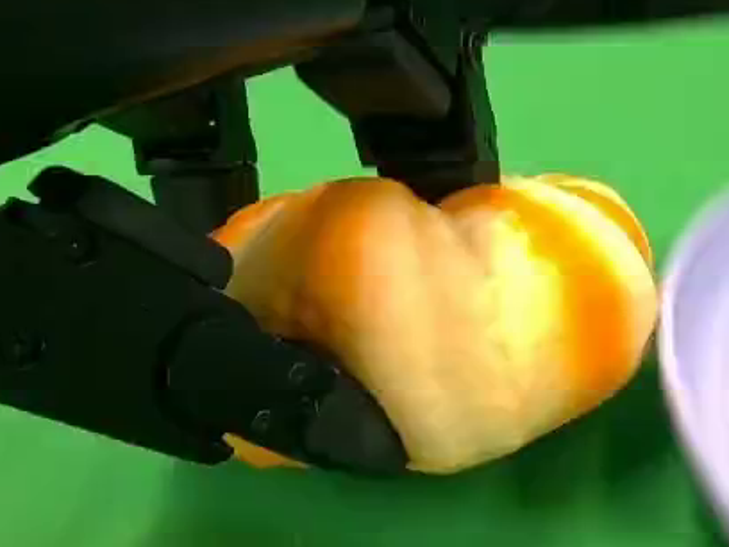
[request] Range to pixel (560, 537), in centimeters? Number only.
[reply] 13.9
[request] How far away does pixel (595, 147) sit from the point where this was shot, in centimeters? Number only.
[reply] 27.6
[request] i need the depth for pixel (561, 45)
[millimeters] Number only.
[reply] 388
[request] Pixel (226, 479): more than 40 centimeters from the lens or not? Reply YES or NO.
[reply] NO
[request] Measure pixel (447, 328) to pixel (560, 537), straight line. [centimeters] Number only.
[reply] 5.1
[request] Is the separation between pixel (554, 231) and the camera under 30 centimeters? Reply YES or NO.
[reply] YES
